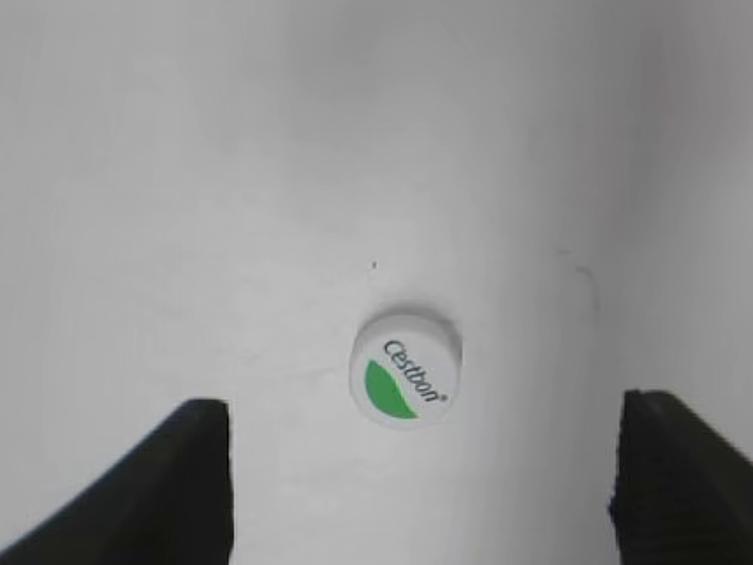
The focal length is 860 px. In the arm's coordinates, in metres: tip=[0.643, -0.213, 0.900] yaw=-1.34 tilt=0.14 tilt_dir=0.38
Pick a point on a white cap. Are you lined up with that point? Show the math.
White cap: at (405, 368)
Spot straight below the gripper: (430, 249)
Offset right in the picture ≈ -0.006 m
Offset up in the picture ≈ -0.029 m
Picture right, in the arm's axes = (cos(yaw), sin(yaw)) = (cos(-1.34), sin(-1.34)) = (0.229, -0.973)
Picture up, in the arm's axes = (-sin(yaw), cos(yaw)) = (0.973, 0.229)
Move = offset right × picture right + offset up × picture up = -0.006 × (0.229, -0.973) + (-0.029) × (0.973, 0.229) = (-0.030, -0.001) m
Target = tip + move = (0.643, -0.213) + (-0.030, -0.001) = (0.613, -0.214) m
Length of the move = √((-0.030)² + (-0.001)²) = 0.030 m
Lined up (within 0.02 m)? 0.030 ≥ 0.02, so no
